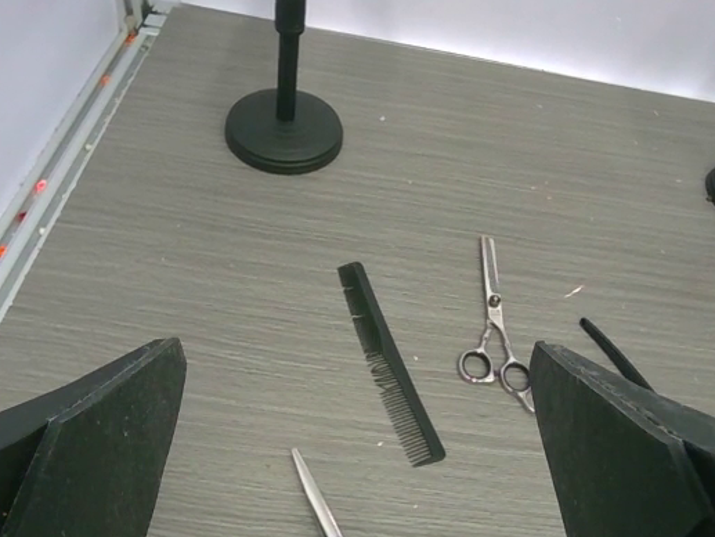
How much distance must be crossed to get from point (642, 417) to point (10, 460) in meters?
0.09

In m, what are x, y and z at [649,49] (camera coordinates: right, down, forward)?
(0.343, -0.257, 0.696)

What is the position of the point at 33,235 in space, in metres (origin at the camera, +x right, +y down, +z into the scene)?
(-0.252, -0.025, 0.467)

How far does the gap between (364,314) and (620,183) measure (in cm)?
31.8

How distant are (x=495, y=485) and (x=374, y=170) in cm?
29.8

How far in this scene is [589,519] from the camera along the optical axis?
10.9cm

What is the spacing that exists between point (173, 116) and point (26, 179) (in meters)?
0.14

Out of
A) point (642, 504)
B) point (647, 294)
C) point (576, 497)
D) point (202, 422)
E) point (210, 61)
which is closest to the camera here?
point (642, 504)

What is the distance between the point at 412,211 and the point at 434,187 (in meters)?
0.04

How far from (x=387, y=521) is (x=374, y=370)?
10.4 centimetres

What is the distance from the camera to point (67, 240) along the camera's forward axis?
1.518 ft

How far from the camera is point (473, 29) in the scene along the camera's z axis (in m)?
0.70

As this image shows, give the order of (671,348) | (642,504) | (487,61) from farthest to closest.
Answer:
(487,61), (671,348), (642,504)

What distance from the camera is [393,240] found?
508mm

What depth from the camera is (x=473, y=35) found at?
0.70 m

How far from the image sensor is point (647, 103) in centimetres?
69.4

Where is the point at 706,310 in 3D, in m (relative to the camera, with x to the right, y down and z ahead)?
(0.300, 0.036, 0.505)

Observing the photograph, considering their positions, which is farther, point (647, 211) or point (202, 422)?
point (647, 211)

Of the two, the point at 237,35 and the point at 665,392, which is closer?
the point at 665,392

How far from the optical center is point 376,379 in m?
0.42

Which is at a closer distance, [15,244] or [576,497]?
[576,497]

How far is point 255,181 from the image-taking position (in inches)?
20.79

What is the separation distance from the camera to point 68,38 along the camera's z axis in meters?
0.59
